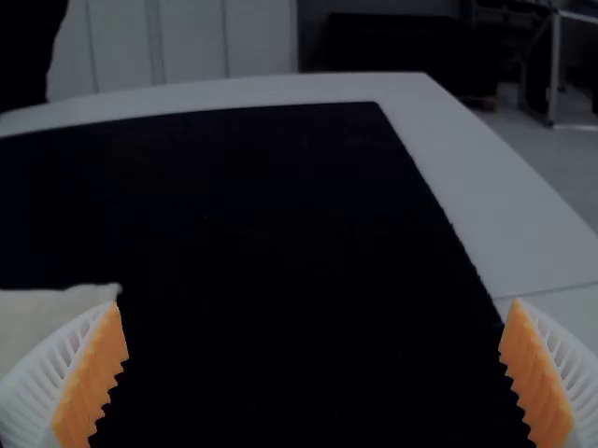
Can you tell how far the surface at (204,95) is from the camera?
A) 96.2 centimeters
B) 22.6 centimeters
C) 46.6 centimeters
A
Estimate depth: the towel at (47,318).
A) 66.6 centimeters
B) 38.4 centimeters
B
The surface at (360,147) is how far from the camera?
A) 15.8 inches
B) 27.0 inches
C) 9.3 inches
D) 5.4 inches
B
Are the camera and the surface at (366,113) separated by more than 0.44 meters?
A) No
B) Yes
B
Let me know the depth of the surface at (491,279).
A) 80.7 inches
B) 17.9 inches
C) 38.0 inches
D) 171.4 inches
B
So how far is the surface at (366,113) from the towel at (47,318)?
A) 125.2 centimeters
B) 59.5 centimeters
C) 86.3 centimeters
B
